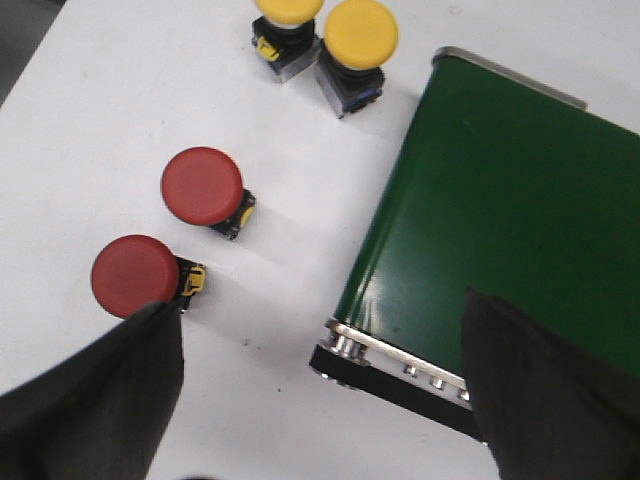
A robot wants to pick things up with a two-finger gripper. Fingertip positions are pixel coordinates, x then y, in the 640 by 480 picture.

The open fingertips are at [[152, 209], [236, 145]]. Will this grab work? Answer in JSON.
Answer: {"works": true}

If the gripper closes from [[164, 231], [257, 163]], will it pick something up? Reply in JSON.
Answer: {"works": true}

